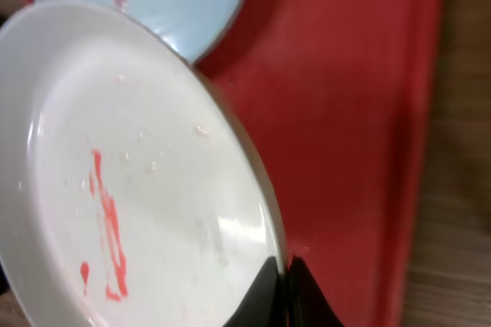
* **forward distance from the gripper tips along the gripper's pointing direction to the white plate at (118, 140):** 5.0 cm.
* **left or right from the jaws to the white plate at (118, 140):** Left.
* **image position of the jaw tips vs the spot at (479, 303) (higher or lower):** Higher.
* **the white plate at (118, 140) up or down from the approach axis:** Up.
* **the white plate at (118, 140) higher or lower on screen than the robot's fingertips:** Higher.
